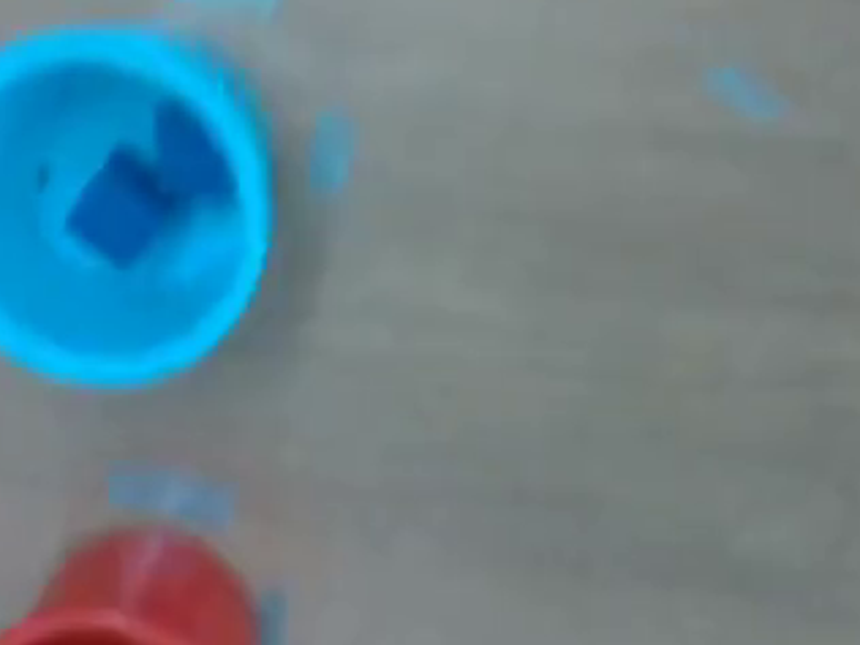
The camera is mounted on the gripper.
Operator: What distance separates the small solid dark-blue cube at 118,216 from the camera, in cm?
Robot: 51.0
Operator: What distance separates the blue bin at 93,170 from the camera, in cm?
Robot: 53.7
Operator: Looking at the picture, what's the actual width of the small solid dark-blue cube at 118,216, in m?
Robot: 0.026
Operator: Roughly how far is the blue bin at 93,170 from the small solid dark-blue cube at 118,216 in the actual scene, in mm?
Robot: 34
